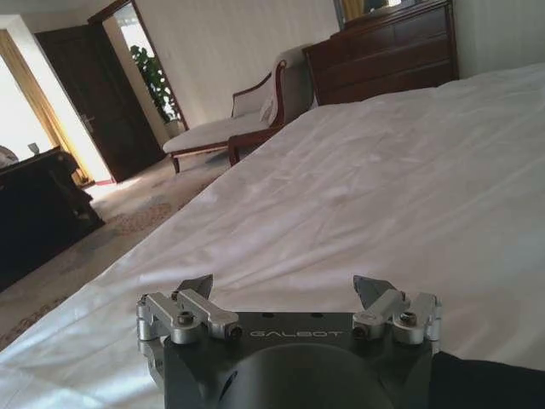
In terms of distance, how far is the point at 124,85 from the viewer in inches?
186.62

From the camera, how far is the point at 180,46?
3985 mm

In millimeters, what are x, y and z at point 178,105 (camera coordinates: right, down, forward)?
(-1204, -1361, 4438)

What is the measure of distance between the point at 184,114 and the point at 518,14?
142.03 inches

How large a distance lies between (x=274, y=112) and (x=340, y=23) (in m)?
1.021

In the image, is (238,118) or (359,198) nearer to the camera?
(359,198)

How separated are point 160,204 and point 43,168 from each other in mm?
1039

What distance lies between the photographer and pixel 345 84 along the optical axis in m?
2.886

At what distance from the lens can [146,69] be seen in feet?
15.792

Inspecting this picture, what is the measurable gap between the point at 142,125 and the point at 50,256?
2.565 m

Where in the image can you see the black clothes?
[490,384]

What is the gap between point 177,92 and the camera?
170.78 inches

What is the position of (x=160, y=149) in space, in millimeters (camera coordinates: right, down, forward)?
(-1682, -896, 5177)

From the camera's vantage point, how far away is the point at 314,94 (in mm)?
3108

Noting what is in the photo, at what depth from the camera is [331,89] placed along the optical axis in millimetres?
2964

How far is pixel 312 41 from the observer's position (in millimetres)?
3289

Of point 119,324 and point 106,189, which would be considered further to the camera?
point 106,189
